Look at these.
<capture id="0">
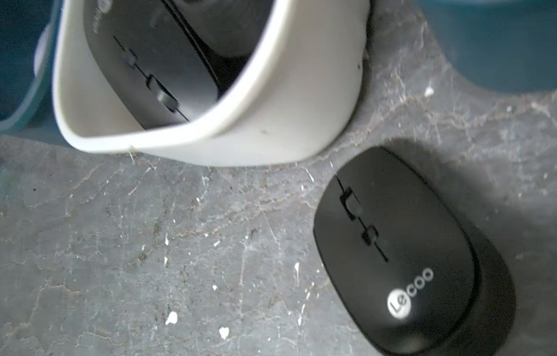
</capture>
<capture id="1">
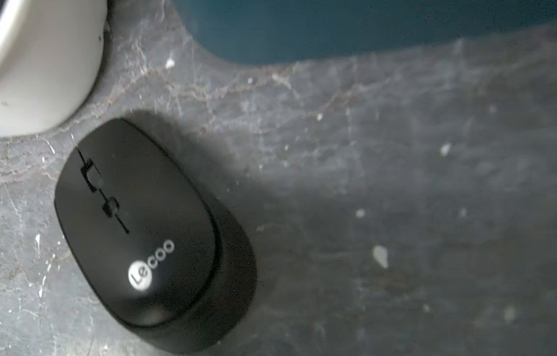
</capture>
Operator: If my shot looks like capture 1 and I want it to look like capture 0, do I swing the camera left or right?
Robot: left
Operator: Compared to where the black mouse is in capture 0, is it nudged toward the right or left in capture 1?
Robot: left
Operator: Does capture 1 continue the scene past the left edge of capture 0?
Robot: no
